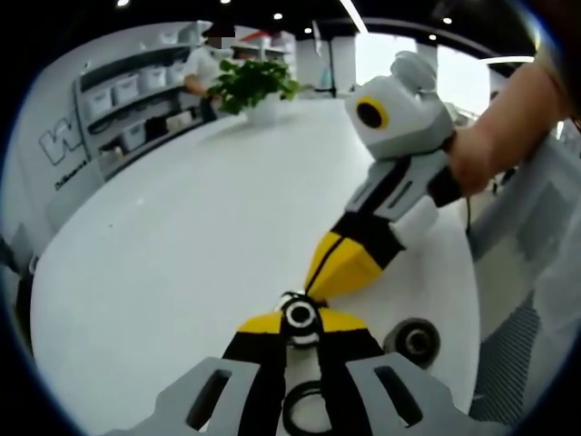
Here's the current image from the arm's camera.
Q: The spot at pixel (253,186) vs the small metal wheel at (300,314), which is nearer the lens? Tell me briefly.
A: The nearer one is the small metal wheel at (300,314).
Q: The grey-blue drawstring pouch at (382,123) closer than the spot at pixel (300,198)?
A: I don't see any grey-blue drawstring pouch in this image.
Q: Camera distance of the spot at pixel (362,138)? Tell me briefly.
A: Around 146 millimetres.
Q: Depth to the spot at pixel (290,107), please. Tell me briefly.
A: Maybe 1049 millimetres.
